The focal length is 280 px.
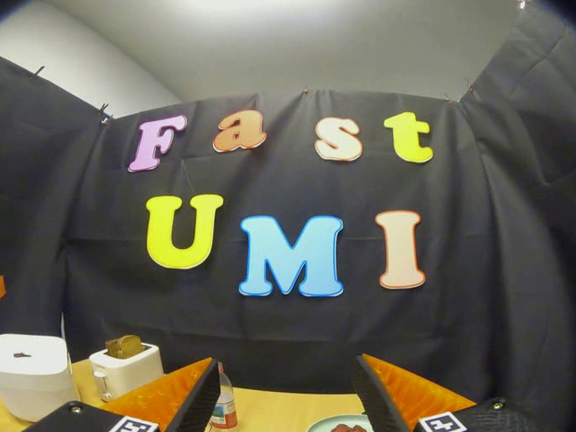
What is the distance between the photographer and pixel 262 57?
6.990 feet

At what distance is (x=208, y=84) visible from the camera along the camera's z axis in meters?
2.504

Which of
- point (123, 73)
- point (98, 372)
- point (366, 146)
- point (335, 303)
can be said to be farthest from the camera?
point (123, 73)

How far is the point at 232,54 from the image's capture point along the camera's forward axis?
6.849 ft

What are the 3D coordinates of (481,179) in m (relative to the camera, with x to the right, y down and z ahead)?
(0.795, -0.202, 0.894)

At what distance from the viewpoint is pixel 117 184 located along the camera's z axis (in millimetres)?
1081

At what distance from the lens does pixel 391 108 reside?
1.103m

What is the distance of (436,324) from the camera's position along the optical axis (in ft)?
2.393

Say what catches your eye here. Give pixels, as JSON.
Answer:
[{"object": "rounded white rice cooker", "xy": [26, 376]}]

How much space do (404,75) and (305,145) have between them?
6.031ft

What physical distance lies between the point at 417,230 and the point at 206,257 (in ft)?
2.470

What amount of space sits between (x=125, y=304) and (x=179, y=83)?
2625 millimetres

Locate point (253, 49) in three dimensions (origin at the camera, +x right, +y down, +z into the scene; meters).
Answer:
(-0.298, -1.766, 2.013)

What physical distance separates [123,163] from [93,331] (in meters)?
0.912

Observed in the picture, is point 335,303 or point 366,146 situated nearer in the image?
point 335,303

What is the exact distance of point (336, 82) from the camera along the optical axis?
2.353m

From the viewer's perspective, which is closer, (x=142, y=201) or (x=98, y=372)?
(x=98, y=372)

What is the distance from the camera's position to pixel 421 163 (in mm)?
967
